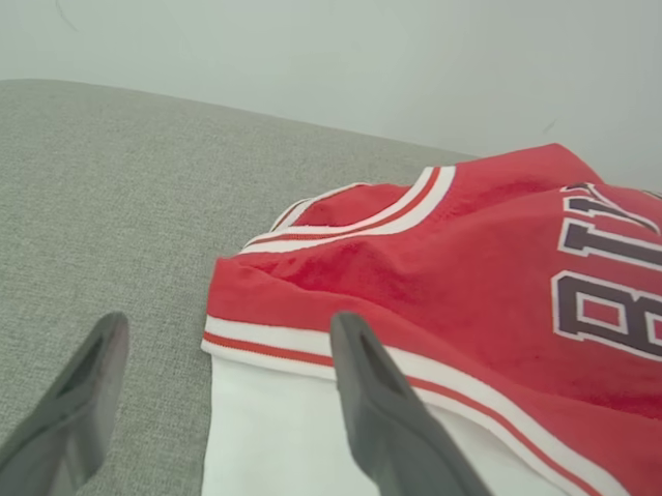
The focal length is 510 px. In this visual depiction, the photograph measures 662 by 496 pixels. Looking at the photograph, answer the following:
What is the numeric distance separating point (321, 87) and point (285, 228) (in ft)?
1.438

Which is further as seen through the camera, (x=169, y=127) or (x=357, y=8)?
(x=357, y=8)

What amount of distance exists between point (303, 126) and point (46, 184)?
0.738 ft

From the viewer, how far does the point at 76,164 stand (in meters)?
0.302

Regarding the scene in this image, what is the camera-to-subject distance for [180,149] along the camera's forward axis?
34.6cm

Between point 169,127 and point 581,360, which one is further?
point 169,127

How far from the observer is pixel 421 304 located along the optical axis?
21.7 cm

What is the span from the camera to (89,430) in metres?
0.076

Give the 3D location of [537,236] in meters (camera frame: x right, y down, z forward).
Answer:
(0.081, -0.003, 0.224)

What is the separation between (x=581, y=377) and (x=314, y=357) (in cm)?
10.5

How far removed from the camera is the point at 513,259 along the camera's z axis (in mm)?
223

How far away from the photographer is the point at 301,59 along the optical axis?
621 mm

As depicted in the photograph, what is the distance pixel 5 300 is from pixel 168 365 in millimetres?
81

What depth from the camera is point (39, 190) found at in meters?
0.270

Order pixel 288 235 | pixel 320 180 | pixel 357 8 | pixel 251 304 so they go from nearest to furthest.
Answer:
pixel 251 304, pixel 288 235, pixel 320 180, pixel 357 8

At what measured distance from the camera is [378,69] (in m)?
0.630

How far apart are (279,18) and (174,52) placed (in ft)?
0.424

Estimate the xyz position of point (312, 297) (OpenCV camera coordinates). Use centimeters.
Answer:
(-0.7, 1.9, 19.9)

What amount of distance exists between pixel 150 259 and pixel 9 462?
182 millimetres

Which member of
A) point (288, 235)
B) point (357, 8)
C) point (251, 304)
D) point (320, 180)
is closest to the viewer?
point (251, 304)

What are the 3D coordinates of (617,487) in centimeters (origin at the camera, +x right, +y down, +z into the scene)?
(9.4, 7.9, 17.4)

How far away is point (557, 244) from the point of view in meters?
0.223

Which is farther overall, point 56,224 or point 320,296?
point 56,224
